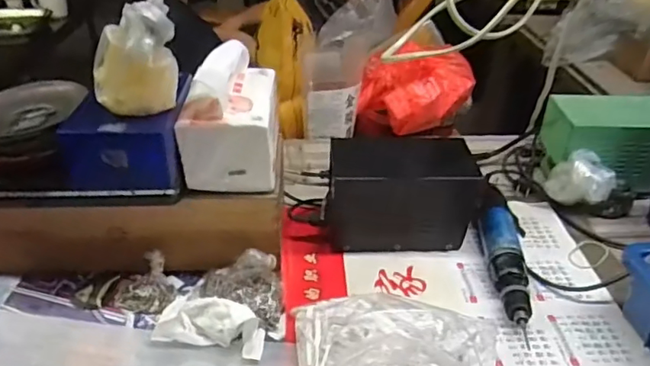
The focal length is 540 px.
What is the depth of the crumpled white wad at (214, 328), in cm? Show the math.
Edges: (158, 317), (265, 338)
Real span ≈ 10.0 cm
Span in pixels = sqrt((265 - 158)^2 + (338 - 317)^2) = 109 px
Depth = focal length * real span / span in pixels = 540 * 10.0 / 109 = 49.5 cm
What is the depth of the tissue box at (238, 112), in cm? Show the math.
Edges: (228, 40), (228, 192)
Real span ≈ 15.8 cm
Span in pixels = 192 - 40 = 152 px
Depth = focal length * real span / span in pixels = 540 * 15.8 / 152 = 56.1 cm
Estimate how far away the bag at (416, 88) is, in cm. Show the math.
Edges: (359, 94), (471, 93)
Real span ≈ 18.3 cm
Span in pixels = sqrt((471 - 359)^2 + (94 - 93)^2) = 112 px
Depth = focal length * real span / span in pixels = 540 * 18.3 / 112 = 88.2 cm
